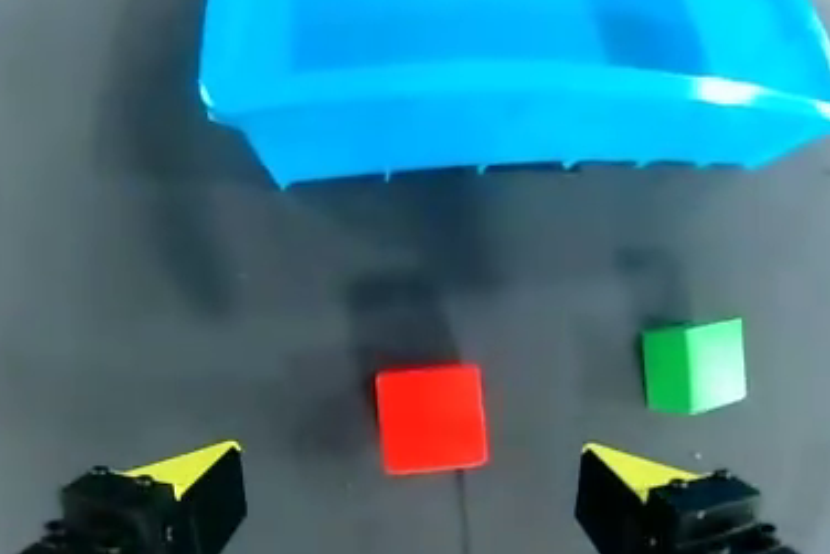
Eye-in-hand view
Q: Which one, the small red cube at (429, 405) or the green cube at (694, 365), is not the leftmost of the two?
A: the green cube
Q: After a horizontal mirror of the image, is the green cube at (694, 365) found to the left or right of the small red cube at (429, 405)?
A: left
